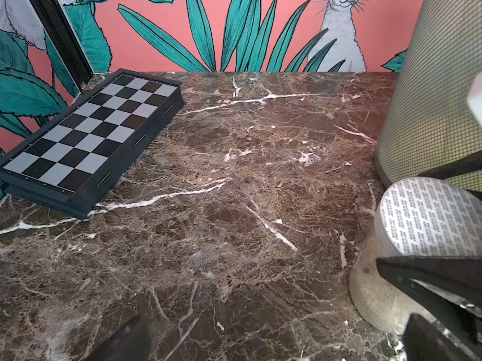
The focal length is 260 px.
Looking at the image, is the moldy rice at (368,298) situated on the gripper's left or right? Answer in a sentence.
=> The lateral correction needed for the moldy rice at (368,298) is to the right.
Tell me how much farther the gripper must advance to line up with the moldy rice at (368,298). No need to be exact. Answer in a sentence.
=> The remaining forward travel before the fingers are even with the moldy rice at (368,298) is 10 cm.
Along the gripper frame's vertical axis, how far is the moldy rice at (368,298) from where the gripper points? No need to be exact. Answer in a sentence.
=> The up/down move of the end effector in its own frame that lines it up with the moldy rice at (368,298) is 10 cm down.
